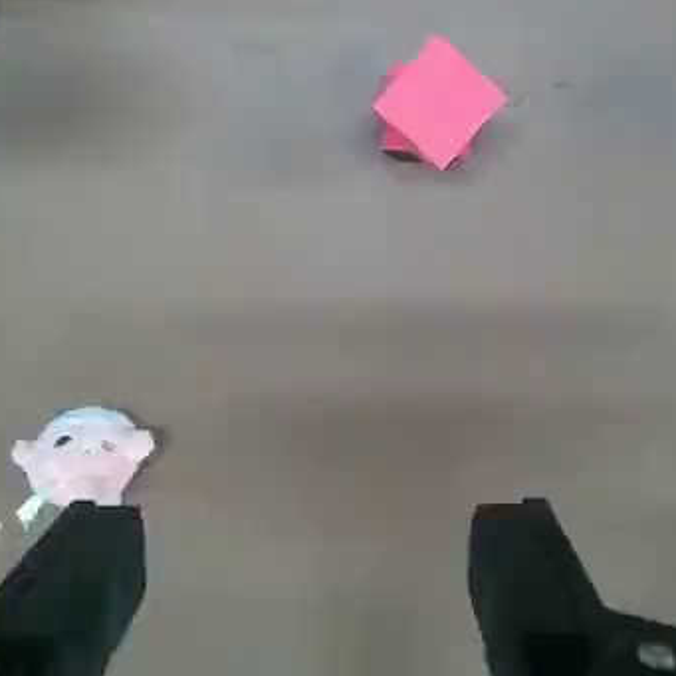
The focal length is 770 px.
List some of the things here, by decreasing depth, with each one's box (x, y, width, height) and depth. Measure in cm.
- pink plush toy: [12, 406, 145, 121], 59.1 cm
- pink sticky note pad: [381, 63, 89, 96], 55.2 cm
- pink sticky note pad: [375, 36, 131, 133], 47.6 cm

